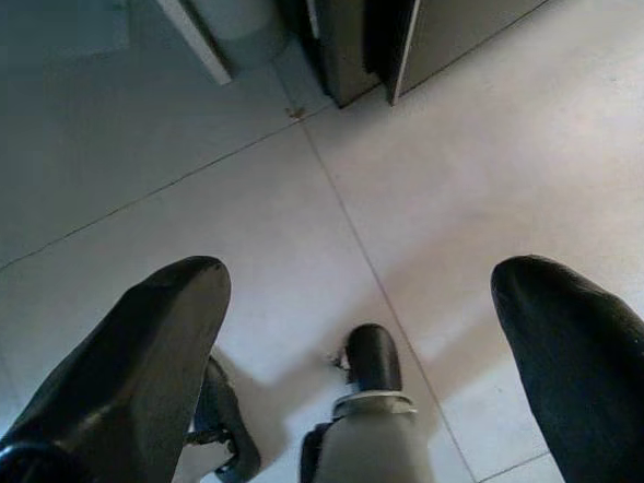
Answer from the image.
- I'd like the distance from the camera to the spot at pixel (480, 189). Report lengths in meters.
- Approx. 0.616 m.
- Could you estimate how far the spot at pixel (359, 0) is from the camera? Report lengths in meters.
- Approx. 0.379 m.
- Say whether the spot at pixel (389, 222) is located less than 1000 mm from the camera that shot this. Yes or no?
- Yes.
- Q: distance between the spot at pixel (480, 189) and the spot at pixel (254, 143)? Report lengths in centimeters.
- Approx. 33.2 cm.
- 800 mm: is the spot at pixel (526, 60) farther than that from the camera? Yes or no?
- No.
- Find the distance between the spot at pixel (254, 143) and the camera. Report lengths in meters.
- Approx. 0.652 m.
